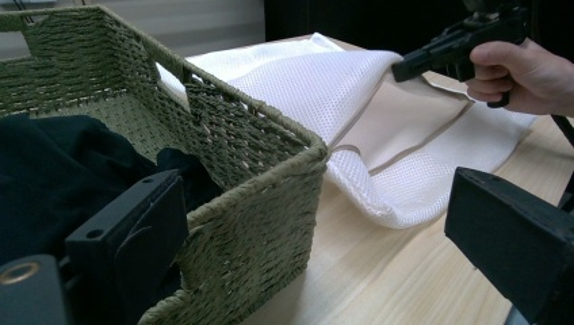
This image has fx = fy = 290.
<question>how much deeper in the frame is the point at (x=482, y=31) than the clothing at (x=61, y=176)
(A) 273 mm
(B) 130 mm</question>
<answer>(B) 130 mm</answer>
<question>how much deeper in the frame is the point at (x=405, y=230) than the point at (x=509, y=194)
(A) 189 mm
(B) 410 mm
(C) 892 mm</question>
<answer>(A) 189 mm</answer>
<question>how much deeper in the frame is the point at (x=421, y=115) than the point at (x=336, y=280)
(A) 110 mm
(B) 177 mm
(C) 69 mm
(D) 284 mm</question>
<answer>(B) 177 mm</answer>
